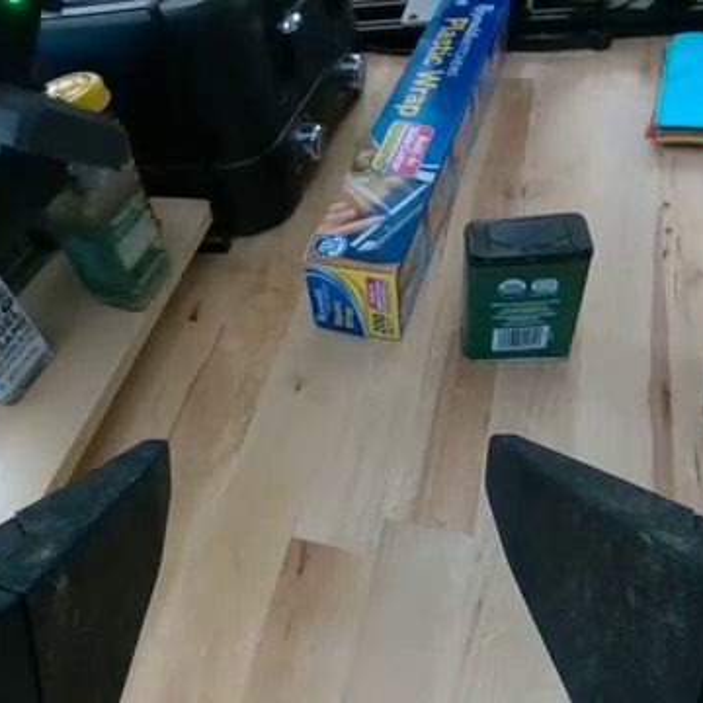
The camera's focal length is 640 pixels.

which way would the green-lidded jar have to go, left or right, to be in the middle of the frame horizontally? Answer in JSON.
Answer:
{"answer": "left"}
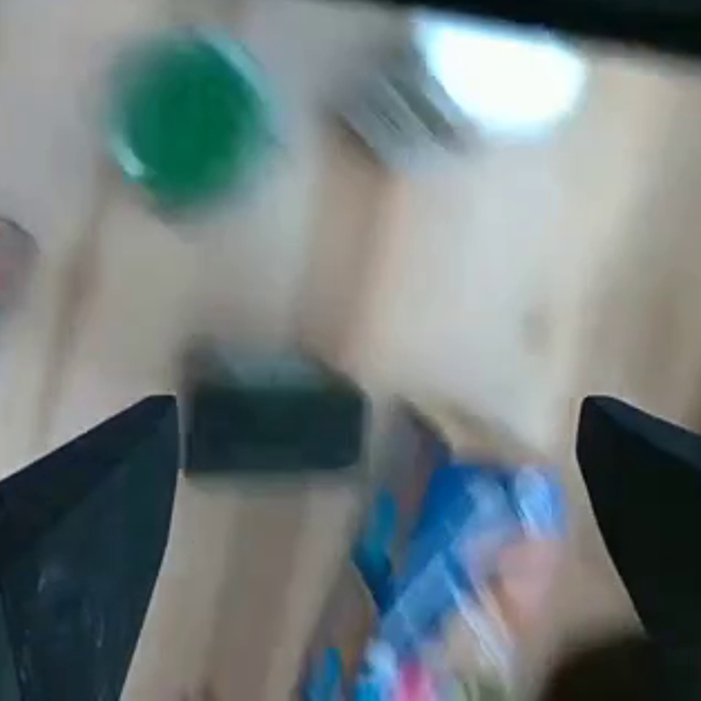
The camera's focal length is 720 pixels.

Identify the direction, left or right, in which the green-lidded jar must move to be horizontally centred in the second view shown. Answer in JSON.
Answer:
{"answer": "right"}
